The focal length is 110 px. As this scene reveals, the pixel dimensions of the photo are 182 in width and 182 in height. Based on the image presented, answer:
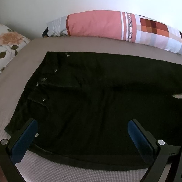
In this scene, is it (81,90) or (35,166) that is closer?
(35,166)

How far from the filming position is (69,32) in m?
0.52

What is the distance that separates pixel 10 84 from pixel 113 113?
36.8 centimetres

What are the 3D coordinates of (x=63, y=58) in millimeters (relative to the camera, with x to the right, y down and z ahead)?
(-100, -122, 379)

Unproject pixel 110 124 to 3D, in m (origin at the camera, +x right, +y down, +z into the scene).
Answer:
(0.045, 0.075, 0.231)

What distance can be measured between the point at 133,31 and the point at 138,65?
0.21 meters

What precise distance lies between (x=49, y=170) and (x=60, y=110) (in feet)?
0.47

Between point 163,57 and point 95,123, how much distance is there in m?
0.48

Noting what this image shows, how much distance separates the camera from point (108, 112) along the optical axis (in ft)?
0.82

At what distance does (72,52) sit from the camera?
1.347 ft

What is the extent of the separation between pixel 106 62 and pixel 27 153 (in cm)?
36.8

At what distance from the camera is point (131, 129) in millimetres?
103

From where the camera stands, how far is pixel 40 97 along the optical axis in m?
0.26

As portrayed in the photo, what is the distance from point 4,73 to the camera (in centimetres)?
35.4

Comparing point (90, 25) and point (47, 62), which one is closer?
point (47, 62)

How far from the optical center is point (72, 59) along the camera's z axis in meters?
0.38

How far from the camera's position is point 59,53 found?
393mm

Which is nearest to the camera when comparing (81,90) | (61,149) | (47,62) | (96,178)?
(96,178)

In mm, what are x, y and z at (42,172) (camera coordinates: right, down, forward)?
(-94, 170, 155)

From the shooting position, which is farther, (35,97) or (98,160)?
(35,97)

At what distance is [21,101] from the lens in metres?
0.26

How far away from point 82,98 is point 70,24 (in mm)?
444

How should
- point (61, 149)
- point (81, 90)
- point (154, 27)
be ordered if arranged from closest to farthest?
point (61, 149) < point (81, 90) < point (154, 27)
